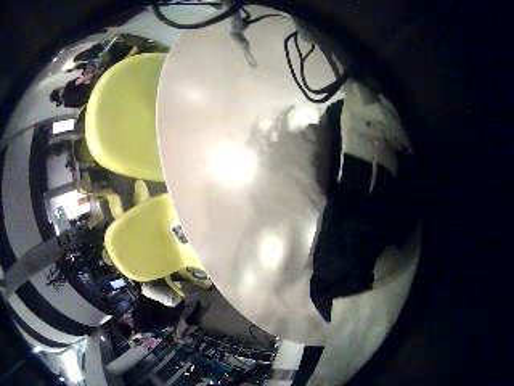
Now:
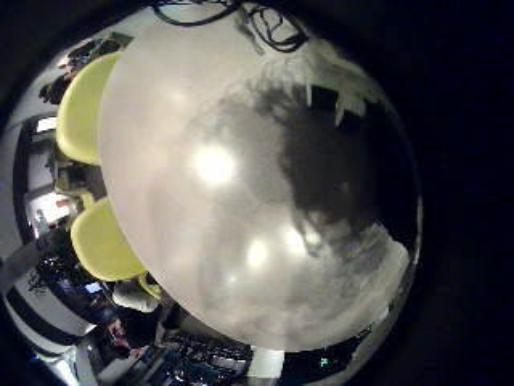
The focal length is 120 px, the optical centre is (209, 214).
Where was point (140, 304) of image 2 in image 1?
[164, 298]
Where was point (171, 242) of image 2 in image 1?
[250, 264]
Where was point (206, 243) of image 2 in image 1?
[281, 267]
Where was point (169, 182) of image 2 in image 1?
[261, 226]
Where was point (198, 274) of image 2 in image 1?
[266, 285]
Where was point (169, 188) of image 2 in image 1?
[260, 231]
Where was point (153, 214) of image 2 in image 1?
[238, 245]
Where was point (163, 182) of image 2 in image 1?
[255, 225]
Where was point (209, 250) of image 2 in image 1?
[282, 271]
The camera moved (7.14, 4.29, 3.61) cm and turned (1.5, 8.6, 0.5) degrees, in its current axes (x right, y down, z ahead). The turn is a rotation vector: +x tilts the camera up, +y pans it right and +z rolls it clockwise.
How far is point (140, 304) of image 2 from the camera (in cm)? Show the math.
Same point in image 1: (164, 298)
Lens distortion: too large to triangulate
Depth ≈ 86.6 cm
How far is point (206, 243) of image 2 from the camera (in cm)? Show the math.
Same point in image 1: (281, 267)
Lens distortion: too large to triangulate
Depth ≈ 10.0 cm
